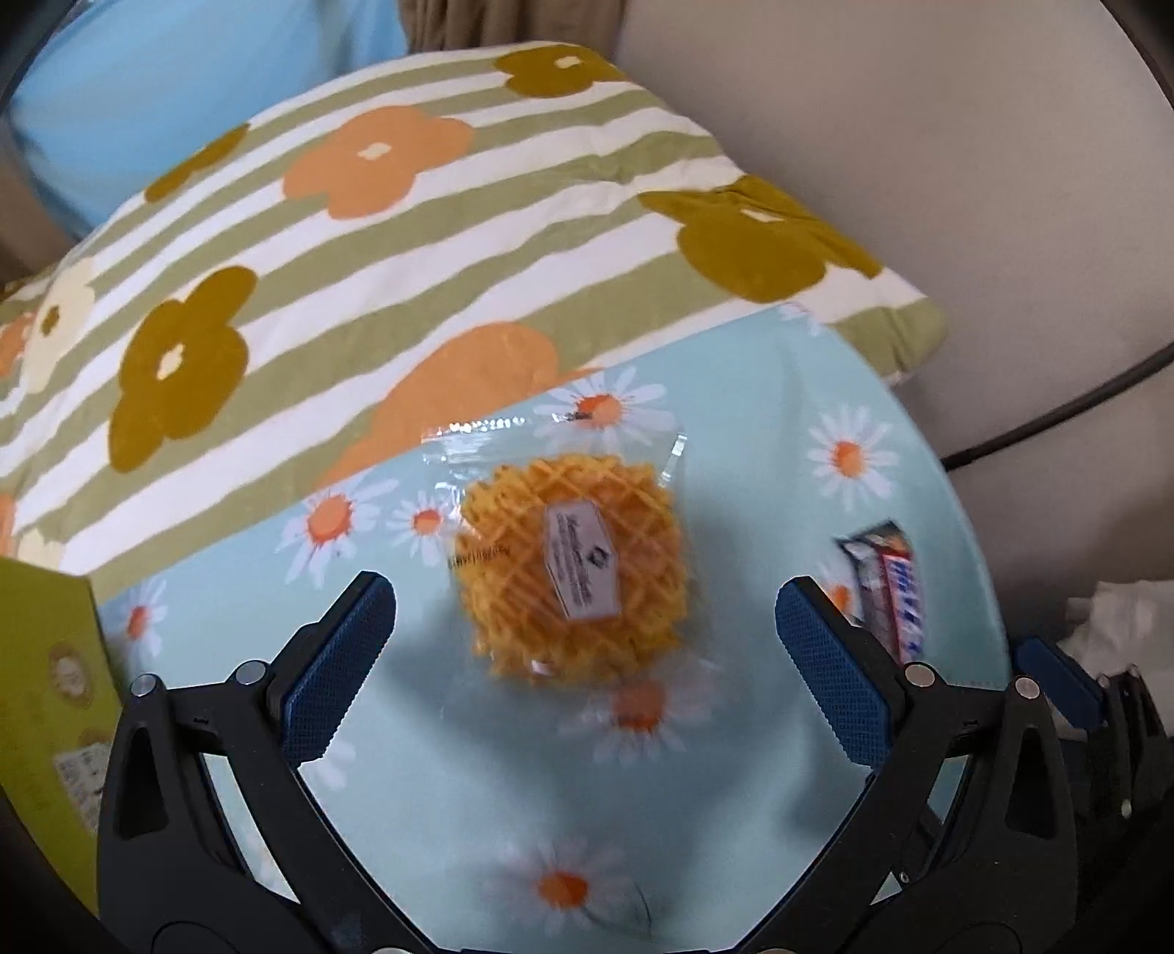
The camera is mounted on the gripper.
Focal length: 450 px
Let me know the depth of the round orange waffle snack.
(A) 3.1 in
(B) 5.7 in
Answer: B
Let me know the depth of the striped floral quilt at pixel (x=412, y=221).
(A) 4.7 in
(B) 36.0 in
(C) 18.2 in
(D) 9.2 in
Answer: C
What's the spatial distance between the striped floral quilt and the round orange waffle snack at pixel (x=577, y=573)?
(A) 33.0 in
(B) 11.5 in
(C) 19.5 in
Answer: C
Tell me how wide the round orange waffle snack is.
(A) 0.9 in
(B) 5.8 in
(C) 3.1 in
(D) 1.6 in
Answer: C
